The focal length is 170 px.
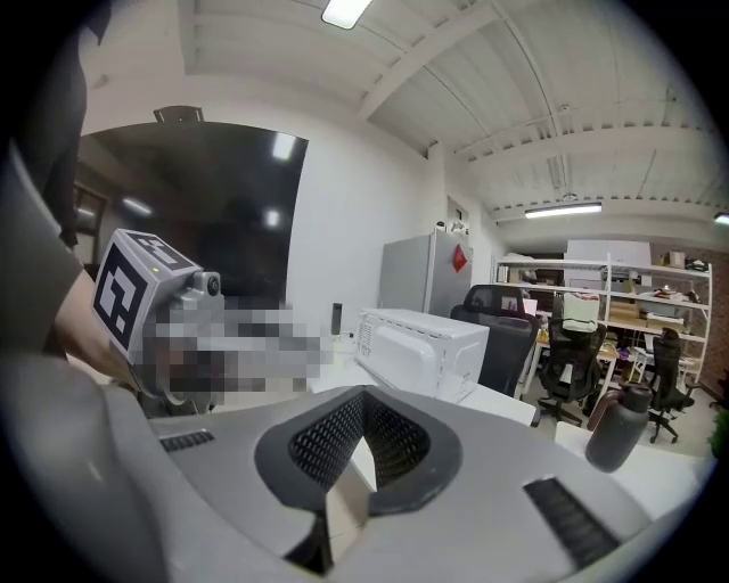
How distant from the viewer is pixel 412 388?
0.459m

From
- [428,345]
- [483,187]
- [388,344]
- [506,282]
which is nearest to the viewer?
[428,345]

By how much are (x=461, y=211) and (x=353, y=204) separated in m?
1.300

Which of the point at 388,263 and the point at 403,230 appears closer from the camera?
the point at 388,263

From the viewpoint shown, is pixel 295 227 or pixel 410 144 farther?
pixel 410 144

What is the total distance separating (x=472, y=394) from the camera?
52.8cm

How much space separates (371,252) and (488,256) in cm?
249.8

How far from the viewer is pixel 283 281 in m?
0.588

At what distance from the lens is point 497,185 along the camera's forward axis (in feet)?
6.651

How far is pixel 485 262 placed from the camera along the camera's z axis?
2.608 m

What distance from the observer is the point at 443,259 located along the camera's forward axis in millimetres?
1021

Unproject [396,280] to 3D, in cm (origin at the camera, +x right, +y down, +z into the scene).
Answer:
(23.2, -9.3, 126.3)

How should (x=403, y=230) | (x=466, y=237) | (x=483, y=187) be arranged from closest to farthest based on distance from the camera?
(x=403, y=230) → (x=466, y=237) → (x=483, y=187)

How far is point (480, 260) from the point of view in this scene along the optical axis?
2.457m

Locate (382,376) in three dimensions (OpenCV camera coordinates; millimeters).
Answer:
(60, 306, 594)

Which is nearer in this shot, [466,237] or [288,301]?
[288,301]

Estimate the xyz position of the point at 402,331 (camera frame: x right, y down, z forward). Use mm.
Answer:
(117, 123, 530)

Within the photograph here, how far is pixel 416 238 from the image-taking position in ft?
3.655

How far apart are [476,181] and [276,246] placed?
9.143 ft

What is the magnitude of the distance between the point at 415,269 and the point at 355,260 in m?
0.469

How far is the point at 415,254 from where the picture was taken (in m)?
1.121

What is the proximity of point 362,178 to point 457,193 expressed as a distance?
114.7cm

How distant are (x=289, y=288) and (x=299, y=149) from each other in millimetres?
805
